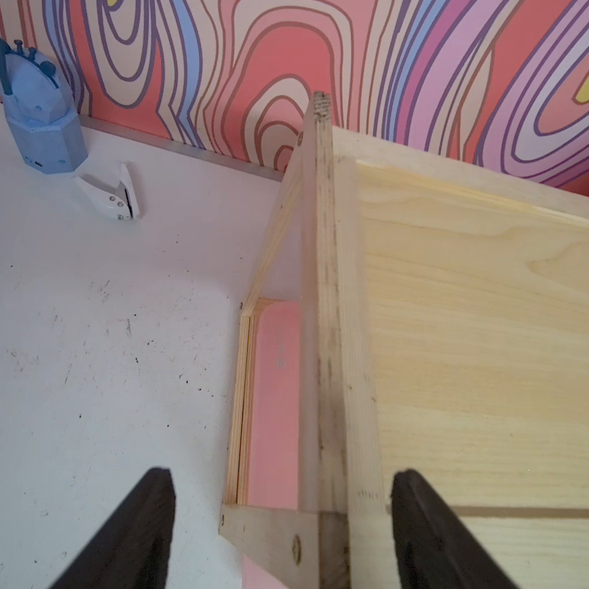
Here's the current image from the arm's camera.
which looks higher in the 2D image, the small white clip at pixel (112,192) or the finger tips The small white clip at pixel (112,192)
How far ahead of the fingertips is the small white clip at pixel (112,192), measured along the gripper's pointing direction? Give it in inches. About 12.8 in
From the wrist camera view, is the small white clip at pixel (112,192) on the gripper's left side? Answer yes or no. Yes
